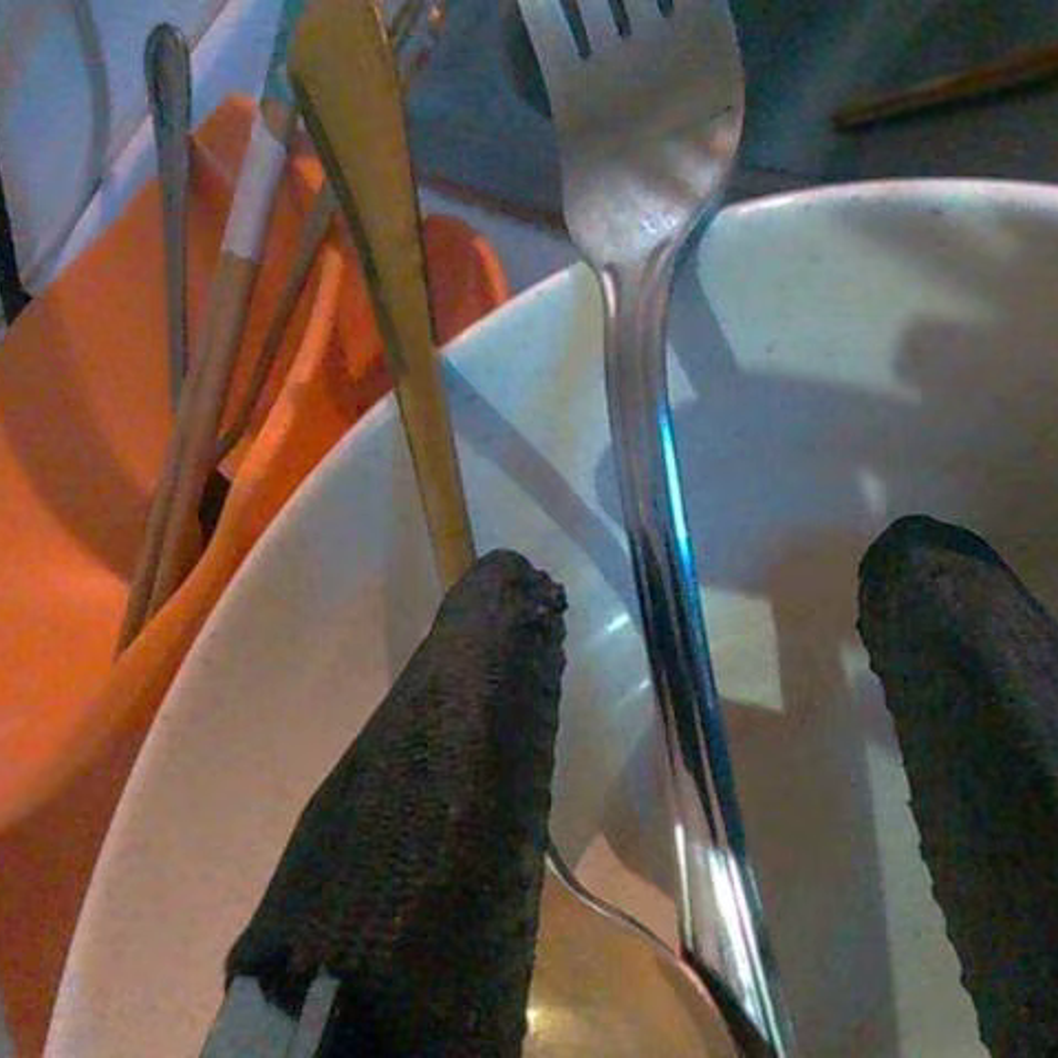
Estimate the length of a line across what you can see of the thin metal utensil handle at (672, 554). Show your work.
True size ~ 8.7 cm
Opposite edges: (631, 264), (738, 1008)
Size in pixels = sqrt((738 - 631)**2 + (1008 - 264)**2) = 752 px
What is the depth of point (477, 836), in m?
0.065
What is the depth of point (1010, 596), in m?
0.082
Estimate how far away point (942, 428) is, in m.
0.113
